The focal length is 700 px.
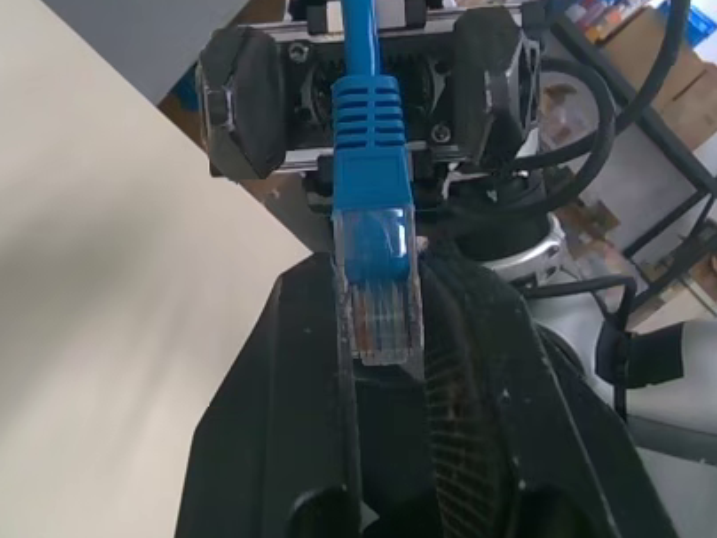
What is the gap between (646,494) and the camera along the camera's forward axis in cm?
6.2

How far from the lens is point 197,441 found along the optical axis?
66 millimetres

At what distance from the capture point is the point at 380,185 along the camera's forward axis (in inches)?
4.00

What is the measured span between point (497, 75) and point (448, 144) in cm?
2.7

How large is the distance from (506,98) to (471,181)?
13.5 centimetres

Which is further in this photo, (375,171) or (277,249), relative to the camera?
(277,249)

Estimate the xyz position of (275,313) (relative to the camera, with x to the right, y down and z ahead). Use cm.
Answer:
(-1.0, 0.5, 8.2)

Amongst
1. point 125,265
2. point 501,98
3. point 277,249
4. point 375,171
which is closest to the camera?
point 375,171

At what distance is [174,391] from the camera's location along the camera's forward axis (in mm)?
345

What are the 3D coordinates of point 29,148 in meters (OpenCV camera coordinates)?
(-0.191, -0.070, 0.394)

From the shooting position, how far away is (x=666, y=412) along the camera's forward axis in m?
0.327

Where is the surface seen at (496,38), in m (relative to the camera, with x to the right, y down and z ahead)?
(0.030, -0.051, 0.155)

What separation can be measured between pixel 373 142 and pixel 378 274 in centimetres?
2.3

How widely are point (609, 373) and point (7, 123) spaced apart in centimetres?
34.9

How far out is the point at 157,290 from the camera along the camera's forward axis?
0.393 meters

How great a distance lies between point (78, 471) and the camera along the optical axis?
271 millimetres

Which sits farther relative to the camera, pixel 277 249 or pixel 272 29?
pixel 277 249

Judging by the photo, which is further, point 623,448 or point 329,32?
point 329,32

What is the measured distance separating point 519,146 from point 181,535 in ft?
0.395

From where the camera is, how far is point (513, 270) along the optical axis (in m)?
0.292

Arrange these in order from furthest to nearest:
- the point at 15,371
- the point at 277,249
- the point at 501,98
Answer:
the point at 277,249 > the point at 15,371 > the point at 501,98

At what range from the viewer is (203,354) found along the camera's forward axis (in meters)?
0.383

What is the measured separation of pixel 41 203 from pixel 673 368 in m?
0.324
